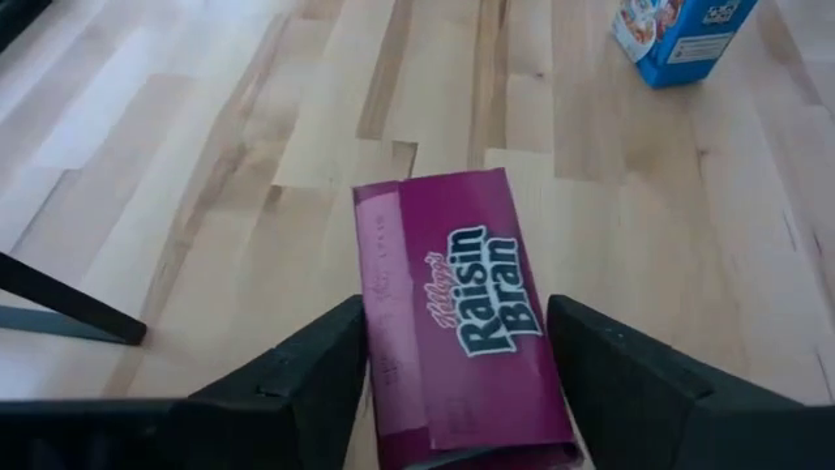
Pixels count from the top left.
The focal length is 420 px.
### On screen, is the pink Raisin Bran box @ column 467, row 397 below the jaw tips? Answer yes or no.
yes

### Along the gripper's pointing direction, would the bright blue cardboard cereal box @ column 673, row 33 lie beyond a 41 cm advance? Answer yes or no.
no

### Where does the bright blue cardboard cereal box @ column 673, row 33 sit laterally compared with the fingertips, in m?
right 0.15 m

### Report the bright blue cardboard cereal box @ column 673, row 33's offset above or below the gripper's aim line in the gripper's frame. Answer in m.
up 0.09 m

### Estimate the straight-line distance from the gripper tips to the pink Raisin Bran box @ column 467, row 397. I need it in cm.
3 cm

